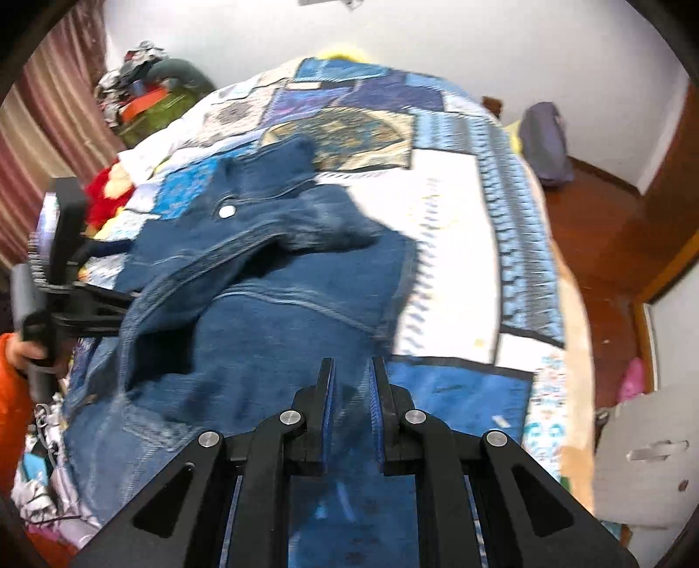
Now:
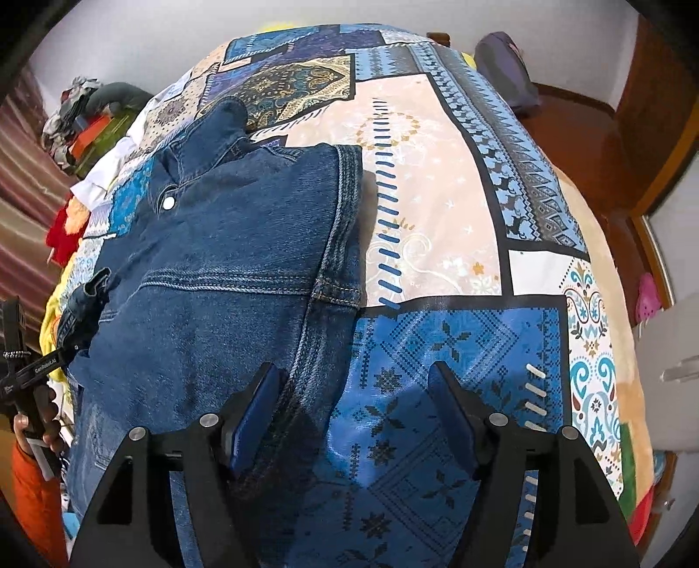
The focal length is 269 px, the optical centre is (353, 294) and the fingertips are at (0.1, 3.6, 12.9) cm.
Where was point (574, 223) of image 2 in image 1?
[560, 318]
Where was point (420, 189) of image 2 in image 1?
[451, 272]
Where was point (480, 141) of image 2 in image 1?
[503, 240]
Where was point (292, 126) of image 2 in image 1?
[354, 179]
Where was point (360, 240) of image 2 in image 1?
[397, 302]
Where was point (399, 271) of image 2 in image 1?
[422, 332]
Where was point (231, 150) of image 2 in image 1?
[300, 187]
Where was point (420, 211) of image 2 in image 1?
[447, 290]
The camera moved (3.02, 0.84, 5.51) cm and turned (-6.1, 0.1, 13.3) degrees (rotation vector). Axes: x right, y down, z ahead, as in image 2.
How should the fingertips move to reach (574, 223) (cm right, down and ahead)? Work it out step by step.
In image 1: (560, 318)
Lens distortion: too large to triangulate
Estimated depth ≈ 14.2 cm
Right of the camera ≈ 16.2 cm
Down from the camera ≈ -5.2 cm
From the fingertips = (right, down, depth) − fingertips = (16.2, -5.2, 14.2) − (0.1, 3.6, 12.9) = (16.1, -8.8, 1.3) cm
Would the fingertips close on that exact spot? no
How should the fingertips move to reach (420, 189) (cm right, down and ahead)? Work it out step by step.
In image 1: (451, 272)
Lens distortion: too large to triangulate
Estimated depth ≈ 16.0 cm
Right of the camera ≈ 4.3 cm
Down from the camera ≈ -6.8 cm
From the fingertips = (right, down, depth) − fingertips = (4.3, -6.8, 16.0) − (0.1, 3.6, 12.9) = (4.2, -10.4, 3.1) cm
Would the fingertips close on that exact spot? no
